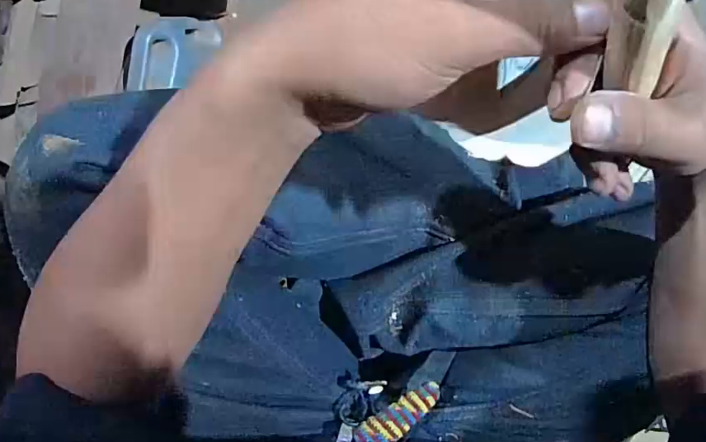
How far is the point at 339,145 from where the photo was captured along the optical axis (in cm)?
33.7

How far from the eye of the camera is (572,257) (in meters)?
0.38

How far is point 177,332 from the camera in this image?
0.24 metres

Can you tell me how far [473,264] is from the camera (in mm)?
399

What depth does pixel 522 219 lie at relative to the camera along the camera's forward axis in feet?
1.31

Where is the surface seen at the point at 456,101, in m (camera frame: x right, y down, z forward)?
(0.044, -0.050, 0.210)

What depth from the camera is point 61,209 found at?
0.24 meters

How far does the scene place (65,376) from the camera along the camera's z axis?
0.21 meters

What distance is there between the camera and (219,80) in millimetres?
172

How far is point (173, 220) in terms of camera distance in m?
0.19

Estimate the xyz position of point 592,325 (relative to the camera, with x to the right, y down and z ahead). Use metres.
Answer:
(0.185, 0.088, 0.365)
